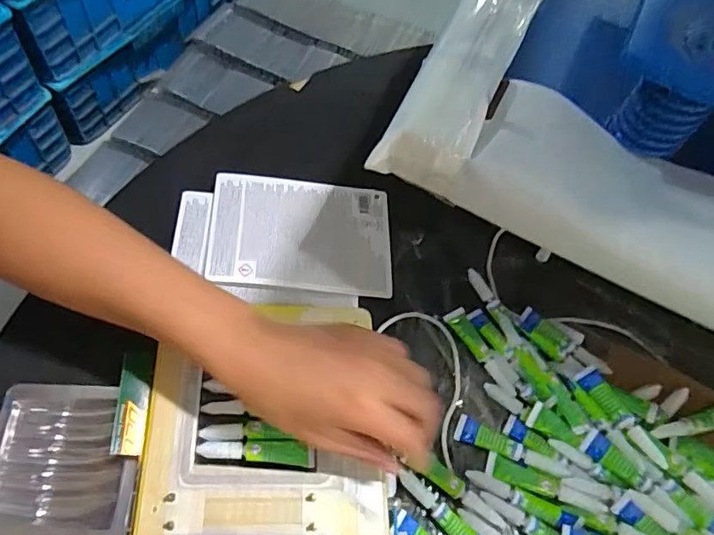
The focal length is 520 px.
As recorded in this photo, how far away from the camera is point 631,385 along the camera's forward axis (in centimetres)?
46.7

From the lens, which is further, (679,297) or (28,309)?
(28,309)

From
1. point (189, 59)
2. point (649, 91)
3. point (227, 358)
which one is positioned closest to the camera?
point (227, 358)

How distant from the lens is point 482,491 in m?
0.410

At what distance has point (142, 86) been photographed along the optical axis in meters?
0.739

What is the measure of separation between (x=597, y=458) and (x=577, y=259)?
0.158 m

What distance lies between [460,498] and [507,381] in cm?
10.3

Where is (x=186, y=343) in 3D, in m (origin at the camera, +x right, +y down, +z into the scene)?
(-0.106, 0.046, 0.312)

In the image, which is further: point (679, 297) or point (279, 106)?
point (279, 106)

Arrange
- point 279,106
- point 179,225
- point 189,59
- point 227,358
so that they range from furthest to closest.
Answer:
point 189,59 > point 279,106 > point 179,225 > point 227,358

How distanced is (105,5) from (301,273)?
1.522 ft

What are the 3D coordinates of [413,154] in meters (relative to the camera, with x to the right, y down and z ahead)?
(0.038, -0.080, 0.364)

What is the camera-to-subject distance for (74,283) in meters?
0.311

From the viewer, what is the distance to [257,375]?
310 mm

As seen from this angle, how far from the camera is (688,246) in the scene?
0.342 metres

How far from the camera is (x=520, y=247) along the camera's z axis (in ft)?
1.700

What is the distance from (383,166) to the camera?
0.381 m

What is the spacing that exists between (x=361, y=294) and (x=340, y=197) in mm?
103

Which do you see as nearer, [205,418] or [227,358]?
[227,358]

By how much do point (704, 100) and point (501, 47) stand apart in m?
0.135

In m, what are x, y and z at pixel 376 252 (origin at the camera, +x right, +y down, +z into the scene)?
(0.016, -0.015, 0.494)

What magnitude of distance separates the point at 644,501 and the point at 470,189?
0.253 m

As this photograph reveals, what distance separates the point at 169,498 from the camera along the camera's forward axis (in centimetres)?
35.0
